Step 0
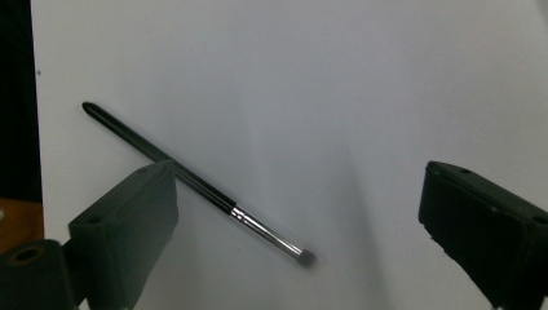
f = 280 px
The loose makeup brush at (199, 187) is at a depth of 14.8 centimetres.
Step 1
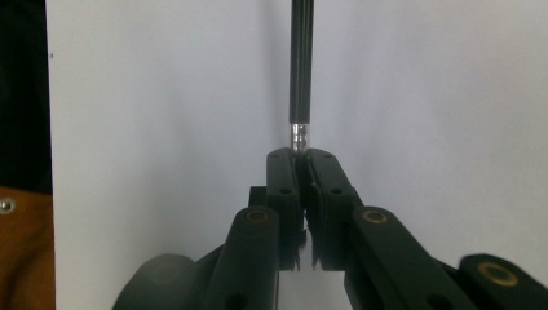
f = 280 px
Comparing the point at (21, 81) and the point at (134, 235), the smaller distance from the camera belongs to the point at (134, 235).
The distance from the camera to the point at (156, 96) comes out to 15.2 centimetres.
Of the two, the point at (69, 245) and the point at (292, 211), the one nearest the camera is the point at (292, 211).
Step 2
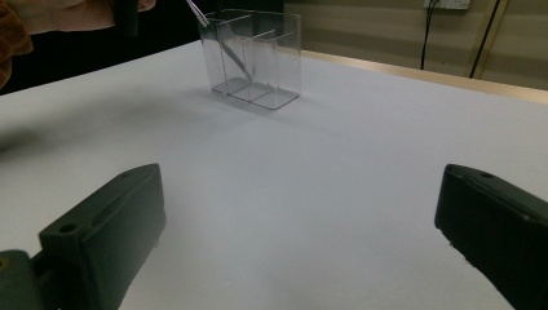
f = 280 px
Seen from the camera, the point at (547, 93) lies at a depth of 38.6 centimetres.
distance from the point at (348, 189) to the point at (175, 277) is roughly 14.3 centimetres
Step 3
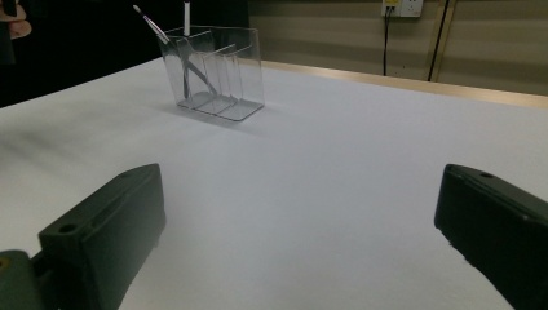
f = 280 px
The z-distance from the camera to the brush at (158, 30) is 35.8 centimetres.
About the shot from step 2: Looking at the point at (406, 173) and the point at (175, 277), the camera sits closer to the point at (175, 277).
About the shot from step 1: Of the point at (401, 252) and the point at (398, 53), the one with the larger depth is the point at (398, 53).
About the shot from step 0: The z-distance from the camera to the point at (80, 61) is 16.3 centimetres.
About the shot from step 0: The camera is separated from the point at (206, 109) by 15.6 centimetres.
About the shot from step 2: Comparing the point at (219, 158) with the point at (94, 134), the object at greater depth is the point at (94, 134).
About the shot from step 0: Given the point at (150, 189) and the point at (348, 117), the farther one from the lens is the point at (348, 117).
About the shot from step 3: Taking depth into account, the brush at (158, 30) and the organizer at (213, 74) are 10.2 centimetres apart.
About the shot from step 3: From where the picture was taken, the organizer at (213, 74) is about 33.6 centimetres away.
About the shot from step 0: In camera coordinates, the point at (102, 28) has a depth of 16.5 centimetres.
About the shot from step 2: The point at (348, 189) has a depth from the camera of 23.0 centimetres.
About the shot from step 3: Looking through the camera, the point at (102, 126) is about 37.8 centimetres away.
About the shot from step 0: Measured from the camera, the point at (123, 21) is 16.4 centimetres away.
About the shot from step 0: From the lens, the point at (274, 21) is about 16.0 centimetres away.
